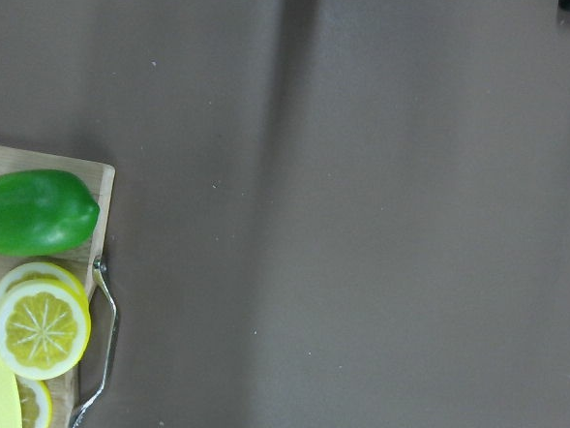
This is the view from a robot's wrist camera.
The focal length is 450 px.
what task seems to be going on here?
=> it's not clear, but it might be about moving or sorting the food on the board.
I need to know if the lemon slices @ (40, 325) is closer than 10 cm to the camera. (yes/no)
=> No
The surface at (499, 29) and the lemon slices @ (40, 325): distance? Answer in centimeters.
=> 34.9 cm
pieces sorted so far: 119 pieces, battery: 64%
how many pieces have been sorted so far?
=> 119 pieces
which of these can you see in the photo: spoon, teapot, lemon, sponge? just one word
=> lemon
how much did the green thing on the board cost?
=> i can't tell its price from a photo.
